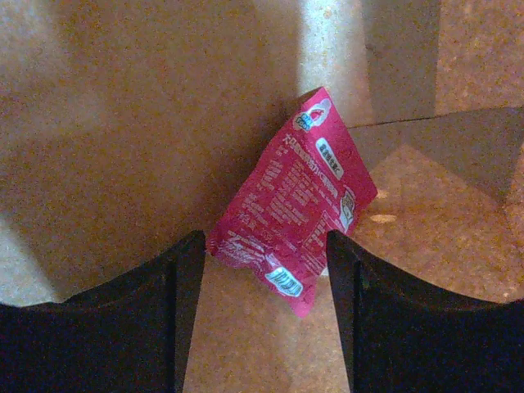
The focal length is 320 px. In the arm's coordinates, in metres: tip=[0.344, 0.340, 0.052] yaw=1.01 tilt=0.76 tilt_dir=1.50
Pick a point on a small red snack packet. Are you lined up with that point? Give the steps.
Small red snack packet: at (309, 186)
Where the gripper would land if lowered vertically: (264, 235)
Gap right in the image ~ 0.026 m
Gap up in the image ~ 0.016 m
Image right, in the arm's axes = (cos(yaw), sin(yaw)) = (cos(1.01), sin(1.01)) = (0.532, 0.847)
Image up, in the arm's axes = (-sin(yaw), cos(yaw)) = (-0.847, 0.532)
Move = gap right * image right + gap up * image up = 0.026 * (0.532, 0.847) + 0.016 * (-0.847, 0.532) = (0.000, 0.031) m
Goal = tip + move = (0.344, 0.340) + (0.000, 0.031) = (0.344, 0.371) m
Distance to move = sqrt(0.000**2 + 0.031**2) = 0.031 m
Lined up (within 0.02 m)? 0.031 >= 0.02, so no
